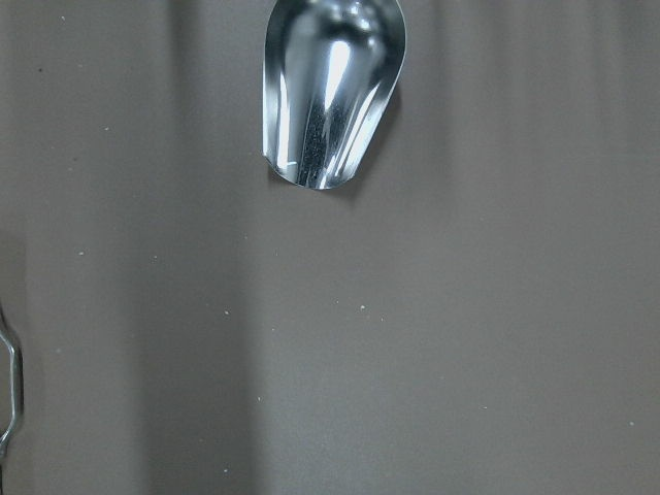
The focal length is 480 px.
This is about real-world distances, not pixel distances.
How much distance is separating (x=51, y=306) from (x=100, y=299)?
38 millimetres

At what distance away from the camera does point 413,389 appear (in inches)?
14.19

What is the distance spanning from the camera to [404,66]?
1.189 ft

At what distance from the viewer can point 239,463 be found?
35.9 cm

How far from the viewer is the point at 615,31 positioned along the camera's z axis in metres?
0.364

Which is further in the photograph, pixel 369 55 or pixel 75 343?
pixel 75 343

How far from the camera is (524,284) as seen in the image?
36.2 cm

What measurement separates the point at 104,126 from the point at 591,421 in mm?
431

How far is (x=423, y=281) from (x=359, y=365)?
3.16 inches

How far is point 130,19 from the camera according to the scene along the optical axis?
36.1 cm

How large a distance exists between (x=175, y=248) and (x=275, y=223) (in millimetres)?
78

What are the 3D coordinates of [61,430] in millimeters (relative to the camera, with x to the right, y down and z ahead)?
(-203, 139, 357)

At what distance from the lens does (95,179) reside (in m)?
0.359

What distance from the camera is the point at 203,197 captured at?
360 mm

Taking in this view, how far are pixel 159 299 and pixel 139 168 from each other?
10.0 cm

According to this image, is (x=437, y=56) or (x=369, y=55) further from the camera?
(x=437, y=56)

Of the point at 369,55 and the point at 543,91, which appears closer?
the point at 369,55

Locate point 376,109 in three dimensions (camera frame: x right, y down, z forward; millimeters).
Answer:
(32, -96, 335)

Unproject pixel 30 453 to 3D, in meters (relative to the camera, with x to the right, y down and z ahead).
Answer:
(-0.226, 0.156, 0.357)

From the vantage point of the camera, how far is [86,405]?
35.8 cm

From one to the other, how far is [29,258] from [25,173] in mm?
64
